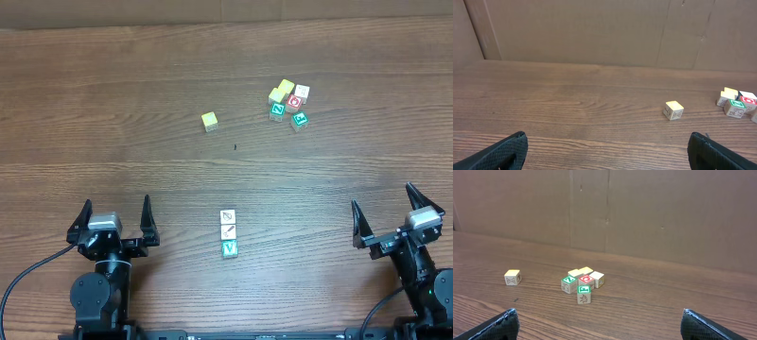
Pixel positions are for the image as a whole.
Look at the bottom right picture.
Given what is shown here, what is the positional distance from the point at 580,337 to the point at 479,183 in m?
0.78

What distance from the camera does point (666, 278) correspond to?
1.643ft

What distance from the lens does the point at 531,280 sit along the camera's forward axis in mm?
457

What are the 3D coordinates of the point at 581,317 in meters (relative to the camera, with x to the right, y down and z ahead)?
(-0.049, 0.130, 0.345)

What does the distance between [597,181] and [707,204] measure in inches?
13.71

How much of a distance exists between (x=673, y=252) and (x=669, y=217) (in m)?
0.12

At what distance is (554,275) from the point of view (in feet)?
1.59

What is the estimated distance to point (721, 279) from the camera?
1.668ft

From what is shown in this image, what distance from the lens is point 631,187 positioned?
0.54 m

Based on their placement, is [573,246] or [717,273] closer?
[717,273]

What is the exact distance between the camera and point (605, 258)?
61.0 centimetres

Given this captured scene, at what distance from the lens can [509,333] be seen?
0.273ft

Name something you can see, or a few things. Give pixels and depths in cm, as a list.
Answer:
- lone yellow cube (512,276): 42.1 cm

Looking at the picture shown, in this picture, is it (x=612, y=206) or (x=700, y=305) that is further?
(x=612, y=206)

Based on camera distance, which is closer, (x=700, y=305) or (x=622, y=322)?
(x=622, y=322)

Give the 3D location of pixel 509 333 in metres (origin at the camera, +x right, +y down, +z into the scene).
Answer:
(-0.049, 0.040, 0.083)

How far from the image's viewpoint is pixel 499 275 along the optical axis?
470 mm

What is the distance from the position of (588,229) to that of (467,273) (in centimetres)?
40.6
